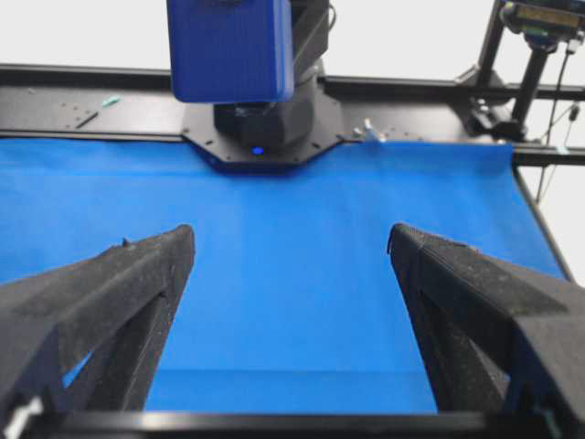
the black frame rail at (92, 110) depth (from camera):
31.1 inches
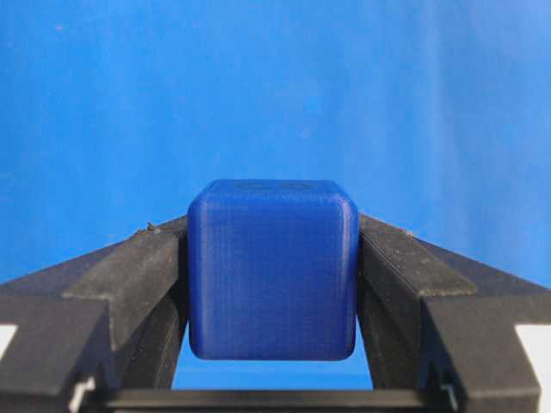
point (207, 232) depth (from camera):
5.2 inches
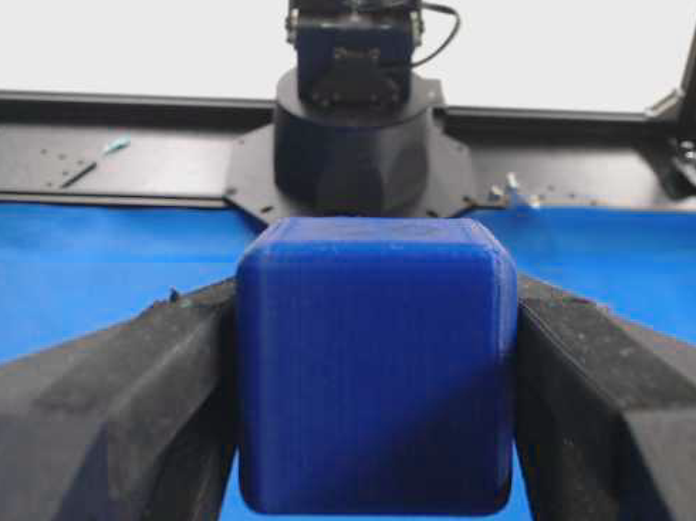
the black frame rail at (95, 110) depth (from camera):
34.0 inches
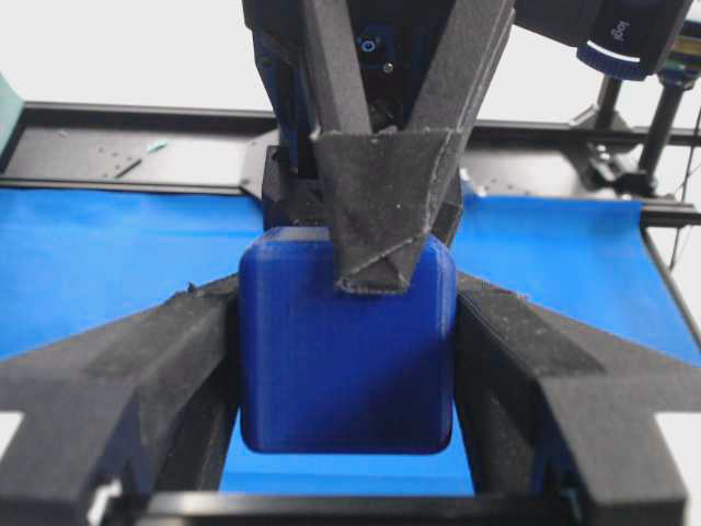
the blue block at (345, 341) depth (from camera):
5.6 inches
